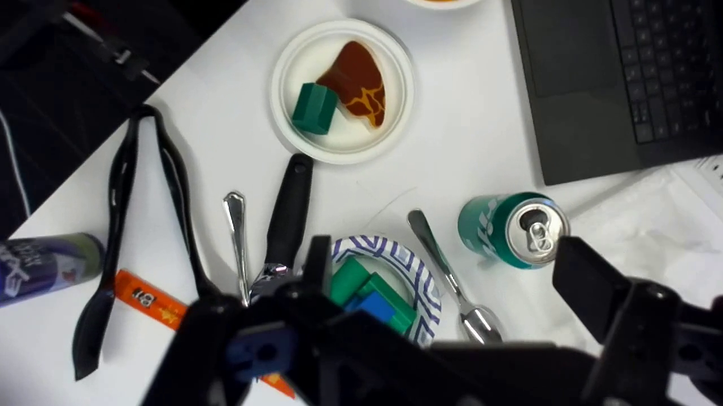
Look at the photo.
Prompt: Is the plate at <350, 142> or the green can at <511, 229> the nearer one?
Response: The green can

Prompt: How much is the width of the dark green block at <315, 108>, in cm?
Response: About 3.8 cm

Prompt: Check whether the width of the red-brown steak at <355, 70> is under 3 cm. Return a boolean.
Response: False

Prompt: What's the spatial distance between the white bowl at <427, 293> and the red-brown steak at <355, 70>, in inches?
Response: About 9.4 in

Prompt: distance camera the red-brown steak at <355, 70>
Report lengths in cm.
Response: About 43.0 cm

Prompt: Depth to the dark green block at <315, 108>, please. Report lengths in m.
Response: About 0.402 m

